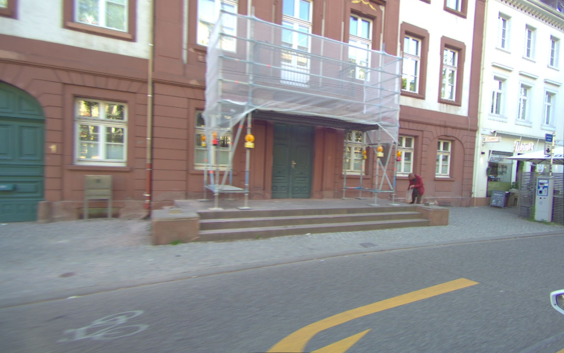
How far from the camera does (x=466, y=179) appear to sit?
14087 millimetres

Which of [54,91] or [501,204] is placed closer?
[54,91]

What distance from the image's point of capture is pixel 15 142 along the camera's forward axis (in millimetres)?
6903

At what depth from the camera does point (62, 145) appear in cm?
713

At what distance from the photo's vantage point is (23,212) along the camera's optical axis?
7.01 metres

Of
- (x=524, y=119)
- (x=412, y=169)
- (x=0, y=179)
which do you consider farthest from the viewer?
(x=524, y=119)

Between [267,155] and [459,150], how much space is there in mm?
10025

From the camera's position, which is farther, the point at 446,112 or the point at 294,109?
the point at 446,112

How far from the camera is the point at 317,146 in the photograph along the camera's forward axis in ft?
32.6

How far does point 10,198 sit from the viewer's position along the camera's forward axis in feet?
22.7

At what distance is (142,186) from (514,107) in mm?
18216

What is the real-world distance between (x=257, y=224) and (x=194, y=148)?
3.35m

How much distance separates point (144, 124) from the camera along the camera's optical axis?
783 centimetres

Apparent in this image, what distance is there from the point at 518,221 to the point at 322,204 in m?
7.34

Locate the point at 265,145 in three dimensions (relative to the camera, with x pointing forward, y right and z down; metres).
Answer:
(9.13, -0.57, -1.01)

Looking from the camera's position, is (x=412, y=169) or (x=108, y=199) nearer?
(x=108, y=199)

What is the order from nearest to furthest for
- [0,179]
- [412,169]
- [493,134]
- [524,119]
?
[0,179] < [412,169] < [493,134] < [524,119]

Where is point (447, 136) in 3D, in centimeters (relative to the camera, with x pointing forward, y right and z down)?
(1337, 755, -185)

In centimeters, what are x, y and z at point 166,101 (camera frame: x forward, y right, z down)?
(788, -320, -203)

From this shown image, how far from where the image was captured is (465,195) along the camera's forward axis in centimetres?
1404

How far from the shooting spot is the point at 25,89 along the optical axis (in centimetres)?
675

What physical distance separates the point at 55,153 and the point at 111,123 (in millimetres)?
1427

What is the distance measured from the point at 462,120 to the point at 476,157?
2.07 metres
